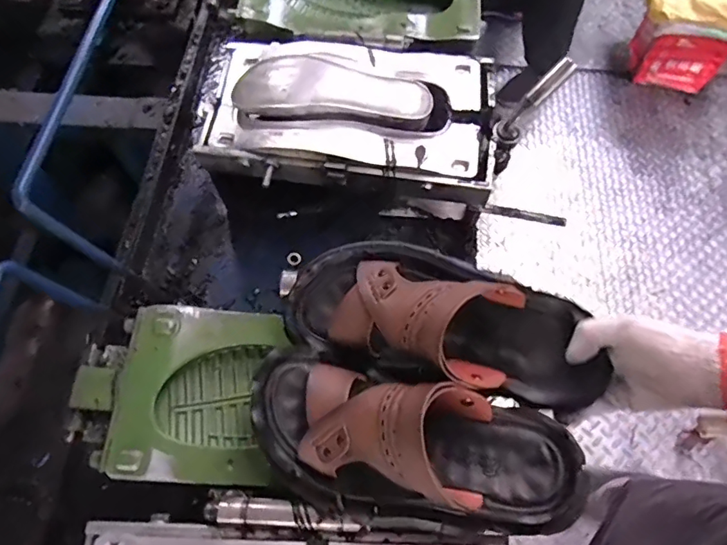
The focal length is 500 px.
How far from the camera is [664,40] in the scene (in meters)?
1.586

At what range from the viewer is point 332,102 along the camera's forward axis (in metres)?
0.618

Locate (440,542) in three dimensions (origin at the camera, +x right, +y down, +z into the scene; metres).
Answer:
(0.065, 0.229, 0.423)

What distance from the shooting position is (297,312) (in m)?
0.479

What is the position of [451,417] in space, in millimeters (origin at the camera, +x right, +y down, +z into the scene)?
(80, 131, 448)

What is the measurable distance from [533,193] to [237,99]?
111.6 cm

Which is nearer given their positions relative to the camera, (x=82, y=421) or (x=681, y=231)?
(x=82, y=421)

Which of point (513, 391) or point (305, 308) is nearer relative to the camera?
point (513, 391)

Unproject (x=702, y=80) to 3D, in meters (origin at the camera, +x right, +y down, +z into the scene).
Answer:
(1.110, -0.628, 1.628)

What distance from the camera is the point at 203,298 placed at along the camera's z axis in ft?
2.280

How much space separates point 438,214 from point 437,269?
0.895 feet

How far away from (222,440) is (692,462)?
1166 mm

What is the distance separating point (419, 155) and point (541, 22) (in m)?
1.253

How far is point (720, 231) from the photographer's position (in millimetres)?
1434

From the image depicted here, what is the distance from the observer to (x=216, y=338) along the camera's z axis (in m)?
0.516

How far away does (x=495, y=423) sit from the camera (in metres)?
0.436

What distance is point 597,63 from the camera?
1839mm

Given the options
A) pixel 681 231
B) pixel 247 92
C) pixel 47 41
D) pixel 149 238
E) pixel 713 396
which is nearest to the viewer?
pixel 713 396

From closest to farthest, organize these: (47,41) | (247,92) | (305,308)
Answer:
(305,308) → (247,92) → (47,41)

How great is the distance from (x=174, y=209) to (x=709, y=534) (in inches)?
30.36

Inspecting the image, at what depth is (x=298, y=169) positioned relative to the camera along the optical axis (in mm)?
626

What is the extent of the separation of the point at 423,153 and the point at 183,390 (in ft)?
1.262

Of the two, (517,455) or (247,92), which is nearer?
(517,455)
